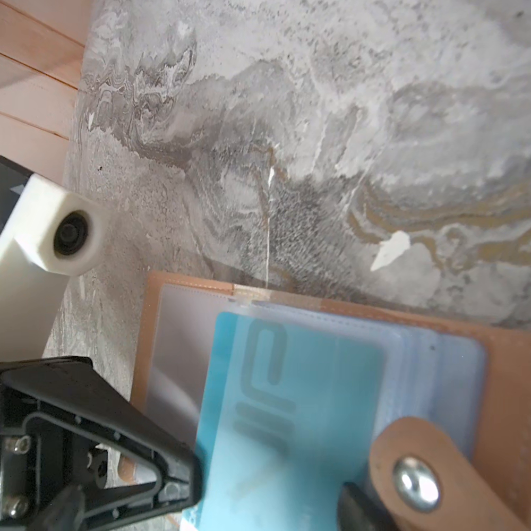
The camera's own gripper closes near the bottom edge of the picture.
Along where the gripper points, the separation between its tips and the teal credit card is 2.3 centimetres.
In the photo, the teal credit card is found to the right of the gripper.
